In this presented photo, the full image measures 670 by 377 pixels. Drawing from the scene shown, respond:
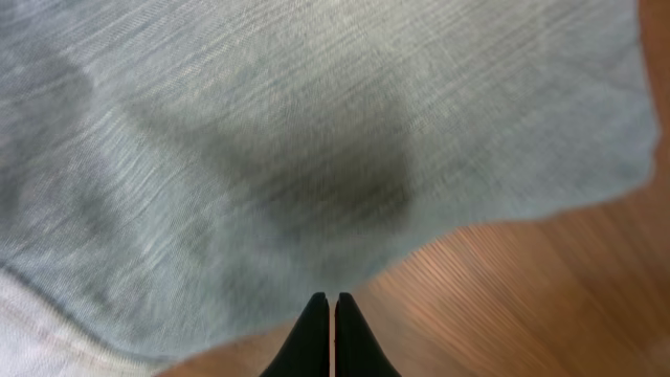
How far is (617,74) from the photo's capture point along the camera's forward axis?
19.2 centimetres

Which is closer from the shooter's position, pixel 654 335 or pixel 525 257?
pixel 525 257

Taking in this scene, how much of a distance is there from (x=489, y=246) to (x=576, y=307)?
11.7 centimetres

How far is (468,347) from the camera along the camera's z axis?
24.1 centimetres

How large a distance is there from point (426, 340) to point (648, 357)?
0.854ft

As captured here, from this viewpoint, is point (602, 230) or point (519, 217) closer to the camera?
point (519, 217)

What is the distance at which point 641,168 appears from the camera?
0.226 m

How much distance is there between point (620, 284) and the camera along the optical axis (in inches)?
10.49

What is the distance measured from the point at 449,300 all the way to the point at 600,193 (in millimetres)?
124

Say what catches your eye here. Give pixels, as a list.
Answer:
- denim (293, 136)

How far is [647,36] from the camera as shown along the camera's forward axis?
0.189 meters

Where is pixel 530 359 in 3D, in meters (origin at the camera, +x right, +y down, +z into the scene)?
(0.154, 0.135, 0.267)

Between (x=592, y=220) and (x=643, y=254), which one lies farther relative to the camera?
(x=643, y=254)

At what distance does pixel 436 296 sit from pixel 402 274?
33 mm

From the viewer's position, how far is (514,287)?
233mm

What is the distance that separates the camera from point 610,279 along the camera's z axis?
261 millimetres

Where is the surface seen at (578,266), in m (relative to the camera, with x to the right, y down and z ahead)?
(0.176, 0.056, 0.244)

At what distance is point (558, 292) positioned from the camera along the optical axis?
0.815 feet
